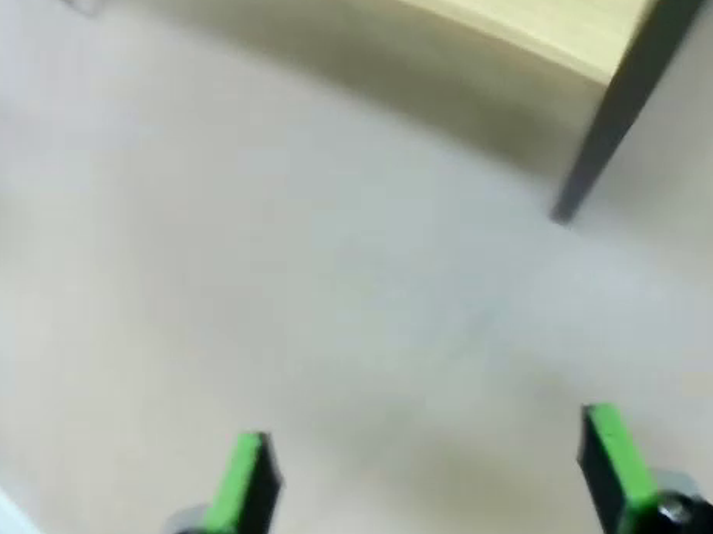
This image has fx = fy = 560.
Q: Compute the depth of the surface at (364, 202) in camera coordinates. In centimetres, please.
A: 31.7 centimetres
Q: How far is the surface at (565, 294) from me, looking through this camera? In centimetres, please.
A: 28.6 centimetres
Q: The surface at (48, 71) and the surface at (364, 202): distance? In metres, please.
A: 0.288 metres
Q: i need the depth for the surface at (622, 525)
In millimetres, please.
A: 90 millimetres
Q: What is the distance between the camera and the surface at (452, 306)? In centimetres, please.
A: 30.4 centimetres
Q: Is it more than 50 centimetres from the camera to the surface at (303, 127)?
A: nope
